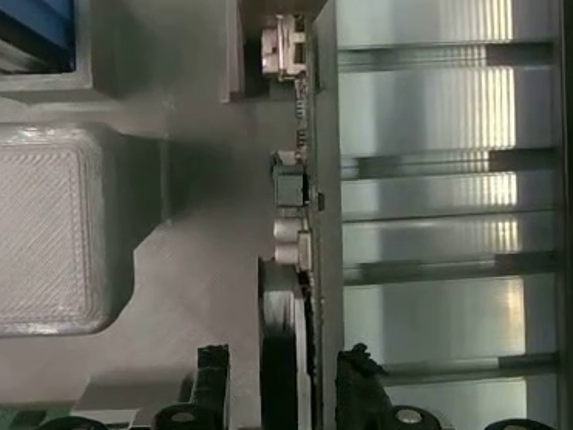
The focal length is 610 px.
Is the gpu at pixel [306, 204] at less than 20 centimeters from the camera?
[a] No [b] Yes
b

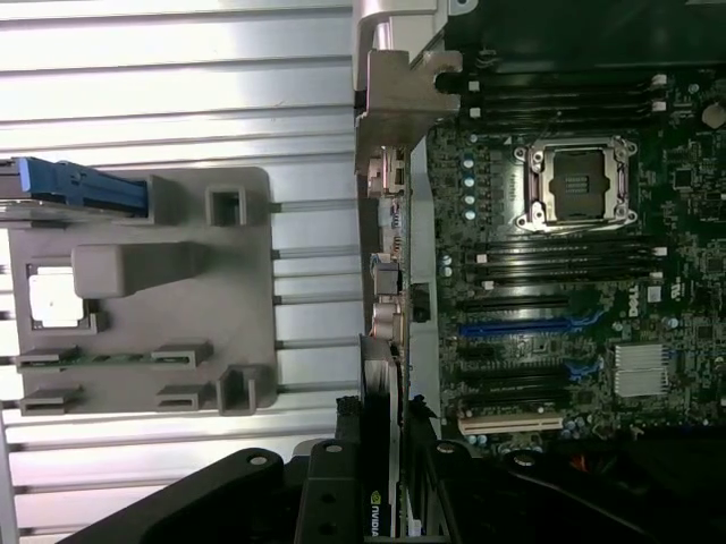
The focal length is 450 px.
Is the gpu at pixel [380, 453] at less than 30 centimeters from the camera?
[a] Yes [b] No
a

